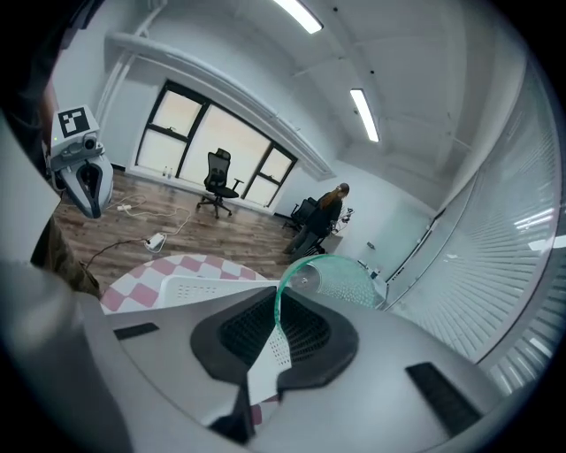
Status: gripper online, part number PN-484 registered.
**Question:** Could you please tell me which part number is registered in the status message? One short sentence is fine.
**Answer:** The registered part number is PN-484.

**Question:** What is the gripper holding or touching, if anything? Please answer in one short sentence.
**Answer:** The gripper appears to be holding a light-coloured, flat piece with small holes, joined to a green-rimmed mesh object.

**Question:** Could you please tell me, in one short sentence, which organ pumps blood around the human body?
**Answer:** The heart pumps blood around the human body.

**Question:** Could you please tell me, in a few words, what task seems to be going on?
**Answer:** Handling items on a table

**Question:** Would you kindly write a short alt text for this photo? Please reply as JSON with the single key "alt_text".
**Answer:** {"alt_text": "Fisheye view from a gripper over a pink and white checkered table, in a room with a wooden floor, office chairs and large windows."}

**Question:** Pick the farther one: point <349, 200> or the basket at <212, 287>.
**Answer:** point <349, 200>

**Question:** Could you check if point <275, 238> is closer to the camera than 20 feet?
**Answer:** yes

